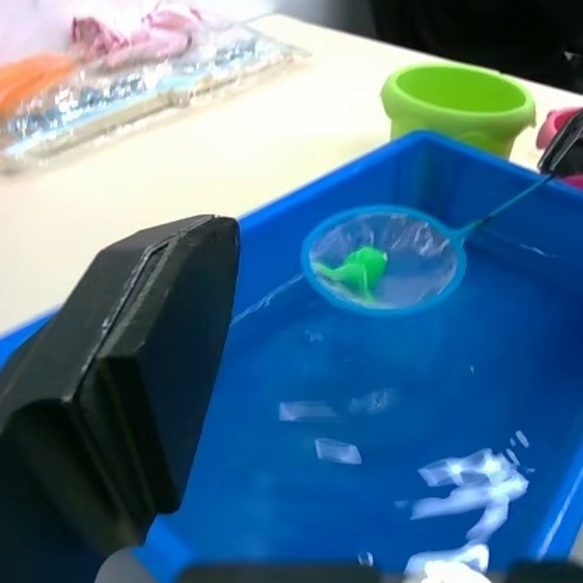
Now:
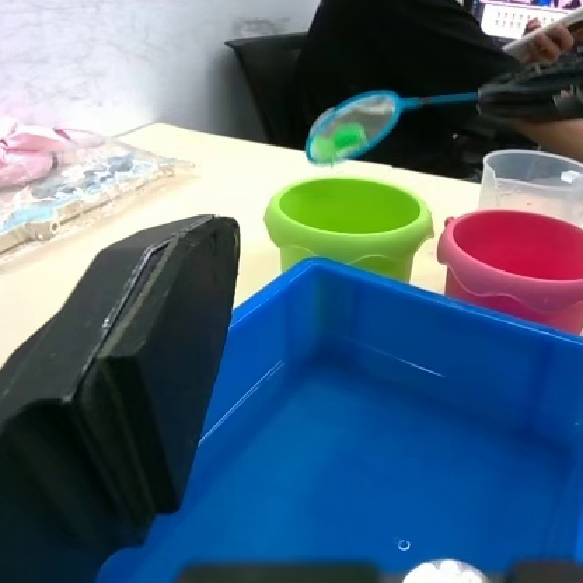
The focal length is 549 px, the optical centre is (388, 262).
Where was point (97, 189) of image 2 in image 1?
[227, 67]
